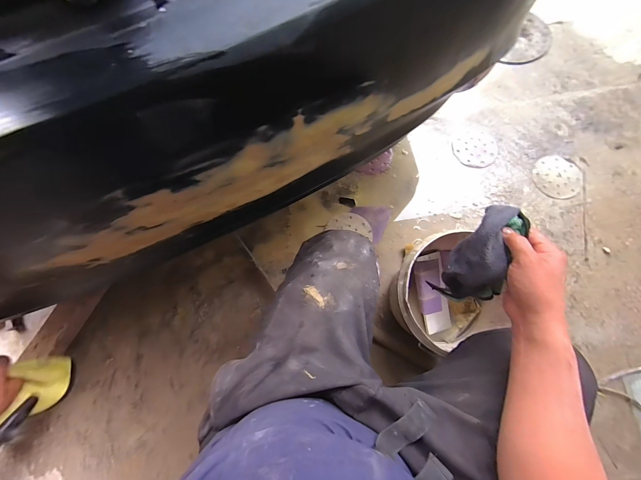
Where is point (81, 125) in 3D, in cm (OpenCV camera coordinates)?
(-20.3, -9.7, 23.9)

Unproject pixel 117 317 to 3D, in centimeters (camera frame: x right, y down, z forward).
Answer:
(-59.9, 22.8, 83.2)

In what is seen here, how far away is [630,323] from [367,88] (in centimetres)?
101.2

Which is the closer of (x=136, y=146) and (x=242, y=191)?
(x=136, y=146)

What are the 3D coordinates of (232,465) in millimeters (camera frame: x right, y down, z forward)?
(-94, 242, 303)

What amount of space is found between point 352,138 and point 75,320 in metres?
0.903

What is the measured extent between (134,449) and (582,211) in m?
1.469

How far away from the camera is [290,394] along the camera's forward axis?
40.7cm

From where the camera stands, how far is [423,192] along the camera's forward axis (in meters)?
0.907

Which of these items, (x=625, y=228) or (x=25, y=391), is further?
(x=625, y=228)

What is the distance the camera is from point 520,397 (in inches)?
14.02

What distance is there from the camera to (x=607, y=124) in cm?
99.5

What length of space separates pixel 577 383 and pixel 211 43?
0.531 meters

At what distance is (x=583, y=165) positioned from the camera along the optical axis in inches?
36.94

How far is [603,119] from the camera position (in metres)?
1.000

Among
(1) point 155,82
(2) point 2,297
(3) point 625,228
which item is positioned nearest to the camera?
(1) point 155,82

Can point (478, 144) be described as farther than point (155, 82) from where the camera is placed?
Yes

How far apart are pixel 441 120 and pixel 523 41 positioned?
0.474 m

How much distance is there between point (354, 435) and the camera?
0.367 metres

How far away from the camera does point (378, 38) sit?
0.307 metres

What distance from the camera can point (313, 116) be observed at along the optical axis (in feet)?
1.130

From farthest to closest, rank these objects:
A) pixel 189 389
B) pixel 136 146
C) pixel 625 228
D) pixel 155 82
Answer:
pixel 625 228 > pixel 189 389 > pixel 136 146 > pixel 155 82

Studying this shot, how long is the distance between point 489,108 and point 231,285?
41.08 inches
